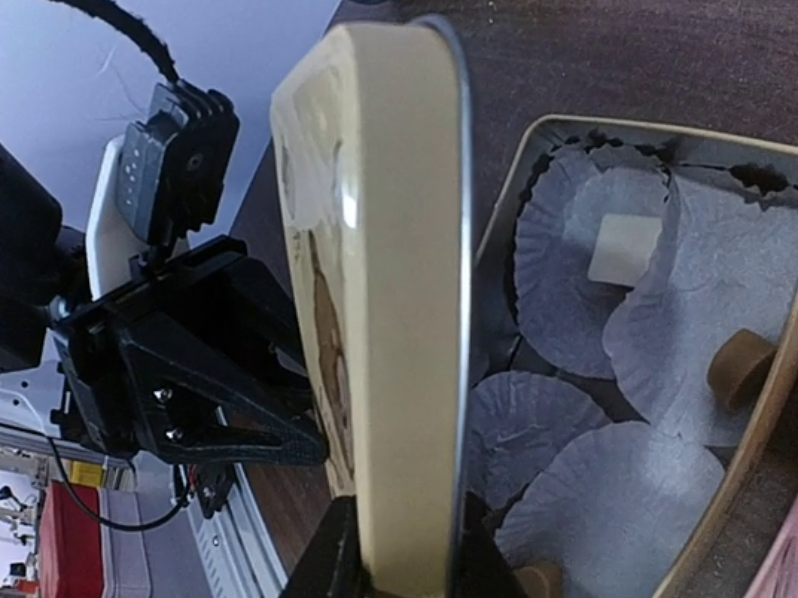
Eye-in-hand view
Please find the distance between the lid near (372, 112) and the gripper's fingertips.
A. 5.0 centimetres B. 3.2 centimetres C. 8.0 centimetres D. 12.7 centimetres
C
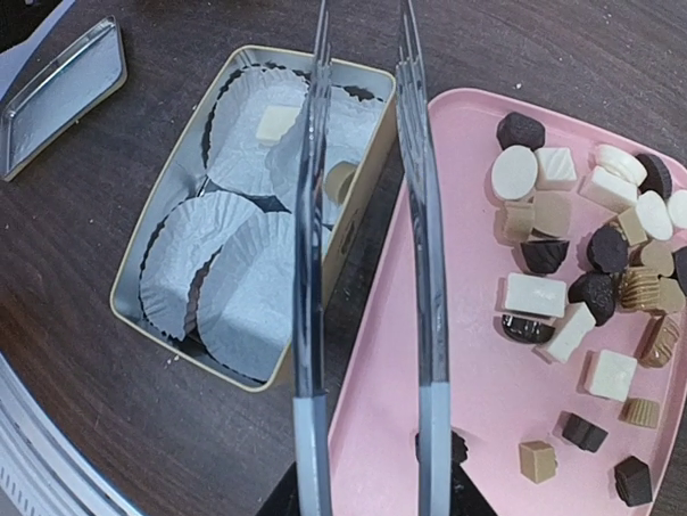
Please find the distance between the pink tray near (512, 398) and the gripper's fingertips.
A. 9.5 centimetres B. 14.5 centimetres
B
